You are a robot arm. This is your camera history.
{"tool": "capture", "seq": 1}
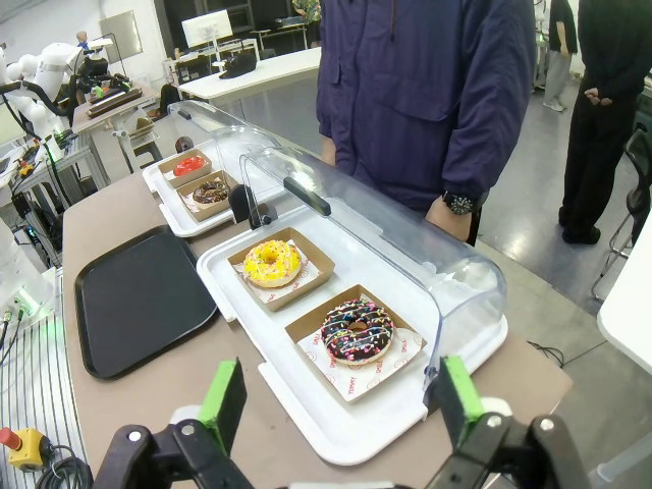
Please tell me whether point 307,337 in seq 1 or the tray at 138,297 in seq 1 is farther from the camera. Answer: The tray at 138,297 in seq 1
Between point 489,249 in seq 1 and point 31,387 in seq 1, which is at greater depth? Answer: Point 489,249 in seq 1
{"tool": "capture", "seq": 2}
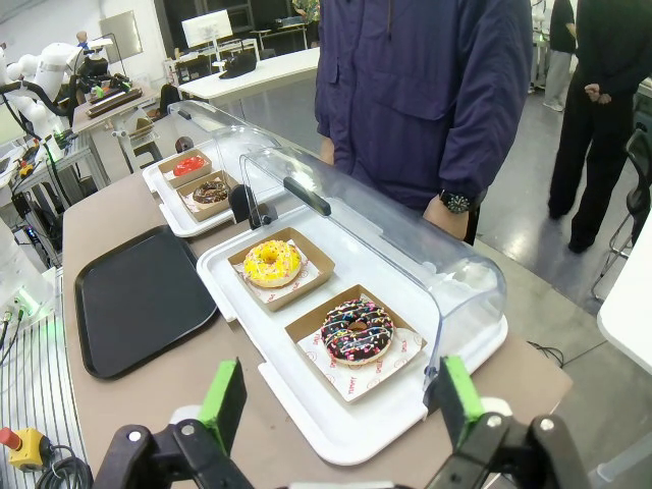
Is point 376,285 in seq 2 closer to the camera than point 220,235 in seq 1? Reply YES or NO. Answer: YES
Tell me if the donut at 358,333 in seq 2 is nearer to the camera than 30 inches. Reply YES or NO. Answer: YES
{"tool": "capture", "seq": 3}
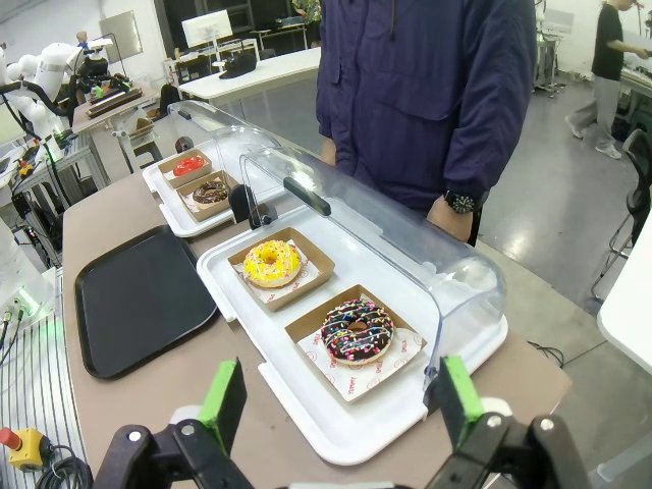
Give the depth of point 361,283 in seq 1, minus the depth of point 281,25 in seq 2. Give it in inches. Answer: -154.4 inches
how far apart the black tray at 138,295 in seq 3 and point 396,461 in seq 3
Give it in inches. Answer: Around 20.7 inches
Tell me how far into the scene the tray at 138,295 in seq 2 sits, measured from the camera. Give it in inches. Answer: Around 24.8 inches
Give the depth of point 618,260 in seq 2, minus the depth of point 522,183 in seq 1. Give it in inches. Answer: -24.9 inches
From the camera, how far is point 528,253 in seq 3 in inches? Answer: Around 62.9 inches
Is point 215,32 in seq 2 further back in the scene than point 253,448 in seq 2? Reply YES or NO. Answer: YES
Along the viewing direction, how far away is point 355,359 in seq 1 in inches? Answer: Around 17.0 inches
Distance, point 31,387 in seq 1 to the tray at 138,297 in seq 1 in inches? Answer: Around 15.5 inches
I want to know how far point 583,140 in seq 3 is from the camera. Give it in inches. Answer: Around 89.1 inches
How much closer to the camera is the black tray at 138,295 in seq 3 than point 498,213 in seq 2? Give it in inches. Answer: 48.8 inches
